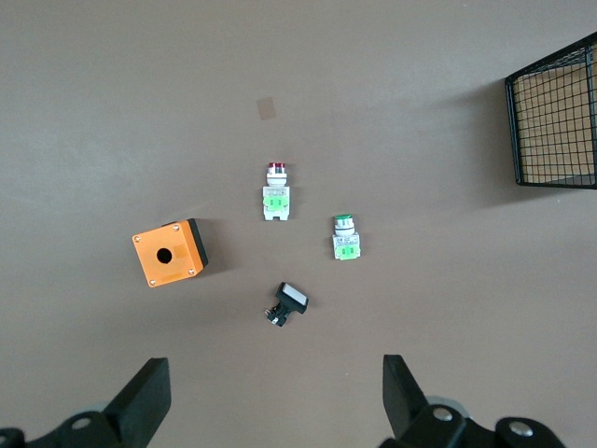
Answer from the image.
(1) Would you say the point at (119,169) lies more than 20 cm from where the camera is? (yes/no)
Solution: yes
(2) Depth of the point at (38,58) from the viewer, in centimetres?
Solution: approximately 51.7 cm
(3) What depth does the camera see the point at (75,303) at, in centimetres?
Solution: approximately 57.3 cm
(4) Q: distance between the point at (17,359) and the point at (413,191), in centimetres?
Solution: approximately 69.1 cm
